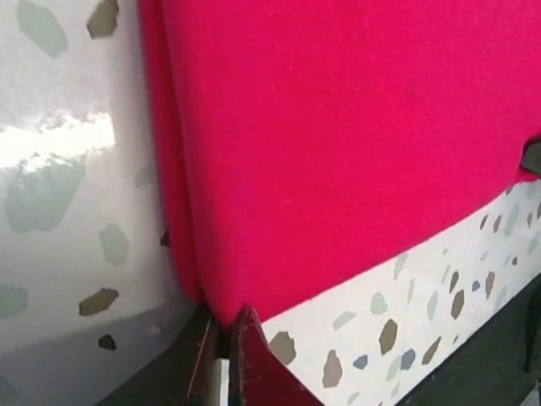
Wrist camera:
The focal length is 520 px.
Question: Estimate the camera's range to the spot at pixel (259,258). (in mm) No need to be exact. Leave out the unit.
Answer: 148

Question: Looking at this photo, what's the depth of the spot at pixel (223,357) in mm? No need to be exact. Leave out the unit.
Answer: 100

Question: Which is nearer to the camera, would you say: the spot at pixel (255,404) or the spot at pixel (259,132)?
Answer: spot at pixel (255,404)

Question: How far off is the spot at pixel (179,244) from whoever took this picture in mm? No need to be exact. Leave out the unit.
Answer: 133

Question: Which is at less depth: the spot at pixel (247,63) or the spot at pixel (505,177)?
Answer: spot at pixel (247,63)

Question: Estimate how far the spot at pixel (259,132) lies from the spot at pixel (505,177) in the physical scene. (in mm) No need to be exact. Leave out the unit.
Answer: 175

